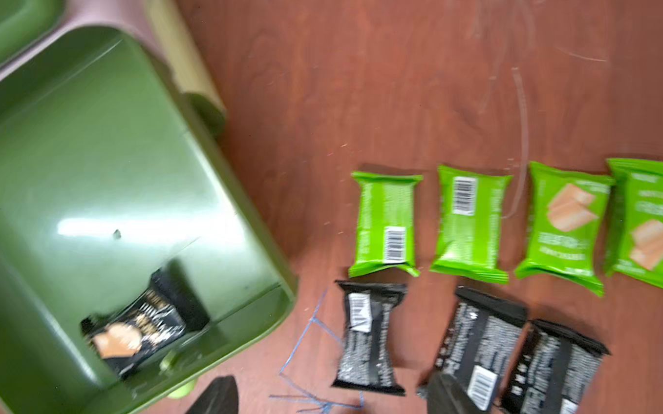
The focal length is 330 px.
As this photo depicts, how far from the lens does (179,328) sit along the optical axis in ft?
0.750

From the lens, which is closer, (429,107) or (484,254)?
(484,254)

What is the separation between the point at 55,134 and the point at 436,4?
11.74 inches

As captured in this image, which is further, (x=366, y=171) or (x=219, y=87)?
(x=219, y=87)

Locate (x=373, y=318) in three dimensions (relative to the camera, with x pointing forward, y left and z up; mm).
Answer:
(233, -30, -74)

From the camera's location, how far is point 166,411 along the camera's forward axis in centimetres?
27.2

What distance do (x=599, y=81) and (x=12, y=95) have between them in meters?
0.397

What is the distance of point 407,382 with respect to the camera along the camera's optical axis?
0.808 ft

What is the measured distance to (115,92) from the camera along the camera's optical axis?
21.6cm

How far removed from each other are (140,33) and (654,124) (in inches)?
13.83

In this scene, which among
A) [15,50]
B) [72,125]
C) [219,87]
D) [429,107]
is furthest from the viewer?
[219,87]

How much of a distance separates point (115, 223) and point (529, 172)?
30.4 centimetres

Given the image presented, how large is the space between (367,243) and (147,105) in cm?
17.4

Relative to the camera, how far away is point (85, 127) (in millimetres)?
219

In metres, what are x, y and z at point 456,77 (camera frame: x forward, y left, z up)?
(0.266, -0.101, 0.098)

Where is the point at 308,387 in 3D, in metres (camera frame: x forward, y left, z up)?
(0.257, 0.018, -0.132)

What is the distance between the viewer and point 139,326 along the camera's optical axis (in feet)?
0.748

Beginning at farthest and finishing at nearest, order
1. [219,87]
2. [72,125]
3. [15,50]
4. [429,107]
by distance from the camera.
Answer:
[219,87] → [429,107] → [72,125] → [15,50]

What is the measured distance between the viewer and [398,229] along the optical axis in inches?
9.64

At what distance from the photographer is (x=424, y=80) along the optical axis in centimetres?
27.0

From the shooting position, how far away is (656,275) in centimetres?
21.8

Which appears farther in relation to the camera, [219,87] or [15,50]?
[219,87]

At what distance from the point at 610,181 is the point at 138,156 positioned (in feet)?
1.074
